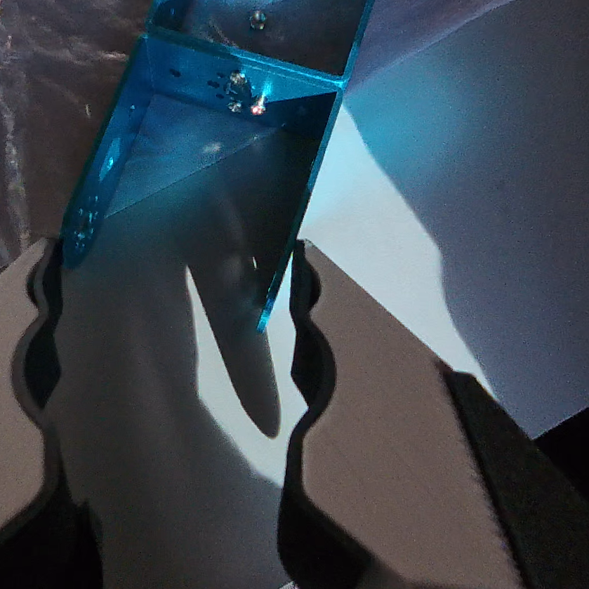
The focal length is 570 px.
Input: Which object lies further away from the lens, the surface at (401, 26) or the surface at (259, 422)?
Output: surface at (401, 26)
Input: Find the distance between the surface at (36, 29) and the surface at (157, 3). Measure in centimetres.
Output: 4.9
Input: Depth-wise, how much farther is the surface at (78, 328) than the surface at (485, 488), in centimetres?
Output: 7.0
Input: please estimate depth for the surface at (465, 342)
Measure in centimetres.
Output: 16.6
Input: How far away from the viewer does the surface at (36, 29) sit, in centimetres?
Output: 16.8
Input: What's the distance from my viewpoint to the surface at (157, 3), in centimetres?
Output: 14.9
